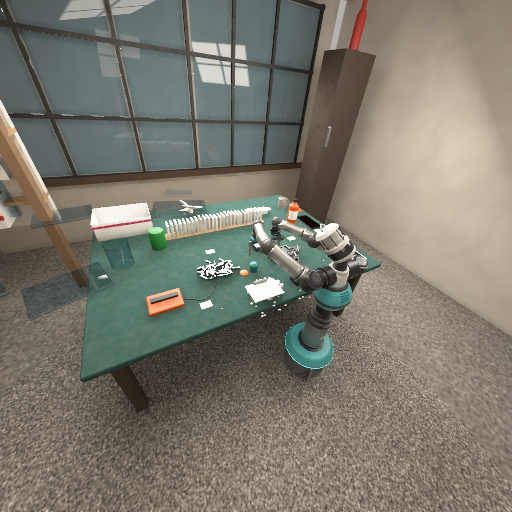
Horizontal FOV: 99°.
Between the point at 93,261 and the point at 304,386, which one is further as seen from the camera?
the point at 304,386

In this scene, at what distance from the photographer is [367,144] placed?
3155mm

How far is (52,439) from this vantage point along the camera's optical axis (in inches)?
53.42

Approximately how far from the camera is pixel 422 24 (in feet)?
7.636

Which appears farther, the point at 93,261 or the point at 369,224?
the point at 369,224

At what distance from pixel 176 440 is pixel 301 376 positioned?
93.3 cm

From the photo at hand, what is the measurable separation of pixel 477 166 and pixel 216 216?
2699 millimetres

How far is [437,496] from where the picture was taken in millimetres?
1294

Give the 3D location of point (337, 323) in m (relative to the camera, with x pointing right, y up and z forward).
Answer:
(0.841, -0.697, 2.230)

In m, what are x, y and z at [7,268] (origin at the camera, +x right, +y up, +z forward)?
(-2.836, -0.143, 2.466)

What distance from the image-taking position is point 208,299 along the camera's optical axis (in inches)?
54.60

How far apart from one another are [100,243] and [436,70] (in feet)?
12.308

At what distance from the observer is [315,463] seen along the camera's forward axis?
136.7 cm

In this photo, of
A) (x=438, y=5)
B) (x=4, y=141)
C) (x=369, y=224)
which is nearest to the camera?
(x=4, y=141)

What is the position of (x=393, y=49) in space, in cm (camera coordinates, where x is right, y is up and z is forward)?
(166.0, 249.3, 260.9)

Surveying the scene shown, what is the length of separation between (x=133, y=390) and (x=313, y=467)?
121.8 centimetres

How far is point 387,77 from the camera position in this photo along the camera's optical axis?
273.3 centimetres

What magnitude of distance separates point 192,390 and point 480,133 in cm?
353.6

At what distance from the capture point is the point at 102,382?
163.0 cm

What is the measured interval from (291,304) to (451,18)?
326.9cm

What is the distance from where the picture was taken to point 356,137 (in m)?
3.279

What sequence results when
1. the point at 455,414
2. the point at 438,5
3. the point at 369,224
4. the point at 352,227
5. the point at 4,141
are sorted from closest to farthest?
the point at 4,141
the point at 455,414
the point at 438,5
the point at 369,224
the point at 352,227

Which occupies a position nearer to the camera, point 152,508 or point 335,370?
point 152,508
